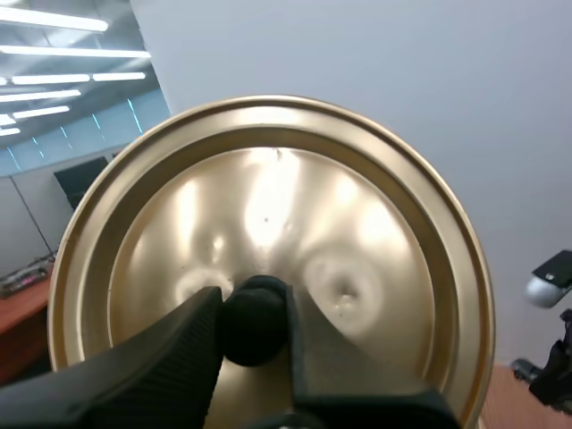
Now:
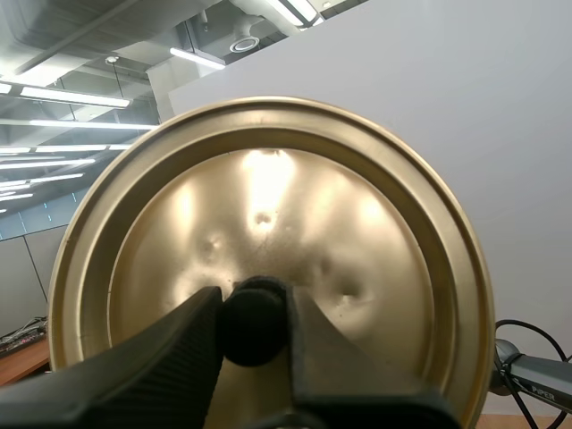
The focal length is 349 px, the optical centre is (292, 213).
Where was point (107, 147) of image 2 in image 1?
[91, 77]
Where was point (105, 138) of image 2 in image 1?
[87, 66]
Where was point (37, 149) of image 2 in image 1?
[15, 80]
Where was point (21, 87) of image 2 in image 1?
out of view
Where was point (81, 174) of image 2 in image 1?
[68, 108]
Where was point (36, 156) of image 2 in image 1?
[15, 88]
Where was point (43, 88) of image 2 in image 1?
[9, 7]
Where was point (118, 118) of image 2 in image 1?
[99, 43]
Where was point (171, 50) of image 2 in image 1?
out of view
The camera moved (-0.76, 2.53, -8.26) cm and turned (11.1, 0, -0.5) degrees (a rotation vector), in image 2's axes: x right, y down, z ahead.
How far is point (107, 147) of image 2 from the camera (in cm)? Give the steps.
In image 1: (91, 77)
Lens distortion: small
With the camera's turn undone = (91, 77) rotated by (-11.1, 0, 0.5) degrees = (103, 149)
Shift in x = 103 - 107 = -4 px, too small to triangulate
Depth: about 412.3 cm
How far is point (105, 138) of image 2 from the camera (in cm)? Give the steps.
In image 1: (87, 66)
Lens distortion: small
With the camera's turn undone = (87, 66) rotated by (-11.1, 0, 0.5) degrees = (100, 139)
Shift in x = 100 - 105 = -5 px, too small to triangulate
Depth: about 409.8 cm
